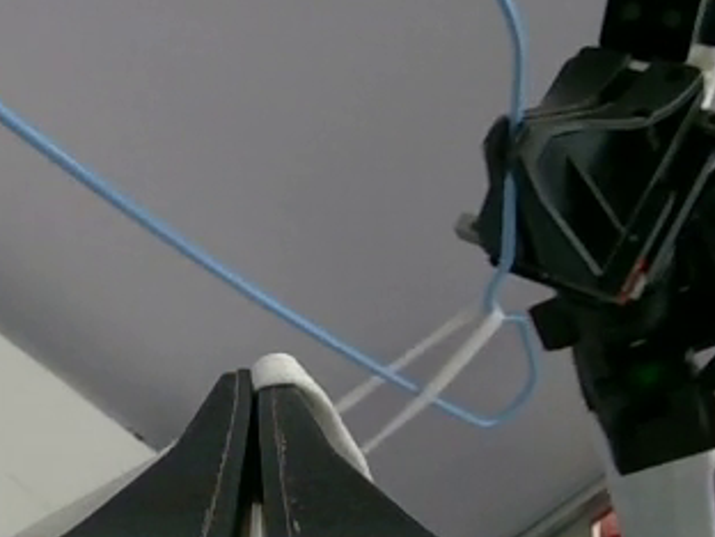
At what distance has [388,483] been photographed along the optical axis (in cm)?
93.1

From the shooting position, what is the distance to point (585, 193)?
341 millimetres

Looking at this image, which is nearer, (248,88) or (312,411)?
(312,411)

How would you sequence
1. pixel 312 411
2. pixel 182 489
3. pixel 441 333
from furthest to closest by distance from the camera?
pixel 441 333, pixel 312 411, pixel 182 489

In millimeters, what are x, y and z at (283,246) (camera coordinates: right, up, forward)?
(-70, 20, 829)

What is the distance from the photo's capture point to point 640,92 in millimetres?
376

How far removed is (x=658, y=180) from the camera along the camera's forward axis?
0.37 metres

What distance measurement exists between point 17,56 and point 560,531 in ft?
2.27

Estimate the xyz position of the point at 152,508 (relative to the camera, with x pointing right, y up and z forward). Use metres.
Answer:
(-0.020, -0.024, 0.087)

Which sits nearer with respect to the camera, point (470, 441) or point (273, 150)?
point (273, 150)

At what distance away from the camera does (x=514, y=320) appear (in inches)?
32.92

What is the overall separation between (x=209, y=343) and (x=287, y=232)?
0.14 metres

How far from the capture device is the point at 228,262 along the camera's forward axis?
84.1cm

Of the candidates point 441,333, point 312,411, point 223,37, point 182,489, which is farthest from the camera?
point 441,333

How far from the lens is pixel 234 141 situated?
2.602 feet

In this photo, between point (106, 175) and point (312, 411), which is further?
point (106, 175)

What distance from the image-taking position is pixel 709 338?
1.514 ft

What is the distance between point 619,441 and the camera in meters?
0.49

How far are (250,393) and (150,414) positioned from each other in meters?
0.82

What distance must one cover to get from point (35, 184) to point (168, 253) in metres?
0.14

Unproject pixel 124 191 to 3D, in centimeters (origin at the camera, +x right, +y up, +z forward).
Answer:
(-21.8, 7.2, 82.4)

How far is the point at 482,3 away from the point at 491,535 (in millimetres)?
535

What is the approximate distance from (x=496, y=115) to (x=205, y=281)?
1.010 ft
